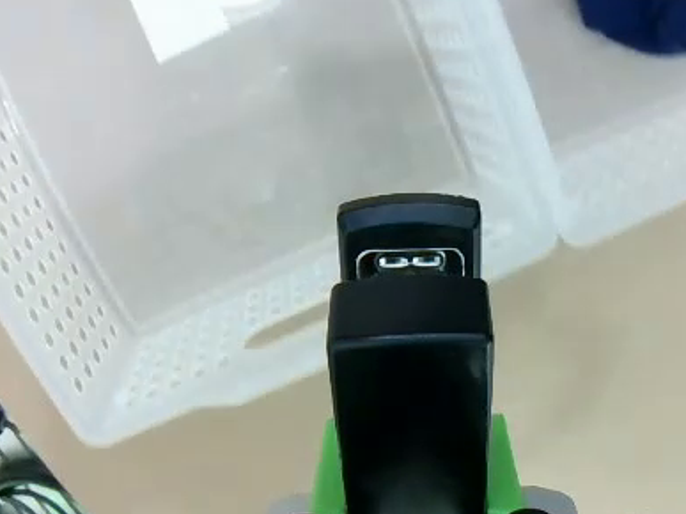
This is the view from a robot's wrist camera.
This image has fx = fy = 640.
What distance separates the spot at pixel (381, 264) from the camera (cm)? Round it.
About 13 cm from the camera.
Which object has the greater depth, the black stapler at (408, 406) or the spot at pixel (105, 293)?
Looks like the spot at pixel (105, 293).
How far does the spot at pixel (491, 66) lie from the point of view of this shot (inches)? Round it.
It's 9 in away.
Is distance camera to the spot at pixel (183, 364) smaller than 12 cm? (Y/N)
N
